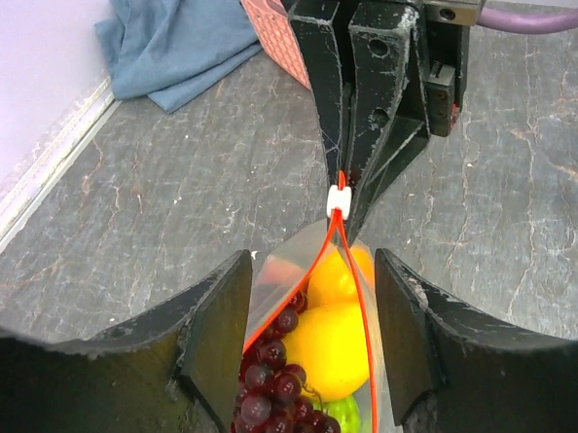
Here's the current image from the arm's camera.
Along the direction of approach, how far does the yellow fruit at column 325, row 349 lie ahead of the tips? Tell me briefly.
Approx. 0.015 m.
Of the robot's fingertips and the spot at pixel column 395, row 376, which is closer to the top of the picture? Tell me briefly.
The robot's fingertips are nearer the top of the picture than the spot at pixel column 395, row 376.
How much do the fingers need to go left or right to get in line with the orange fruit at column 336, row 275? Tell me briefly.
It comes to 0.018 m right.
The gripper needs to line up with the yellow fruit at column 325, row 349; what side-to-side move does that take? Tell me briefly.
It comes to 0.008 m right.
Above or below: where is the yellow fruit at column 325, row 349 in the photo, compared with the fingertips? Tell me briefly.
In the photo, the yellow fruit at column 325, row 349 is below the fingertips.
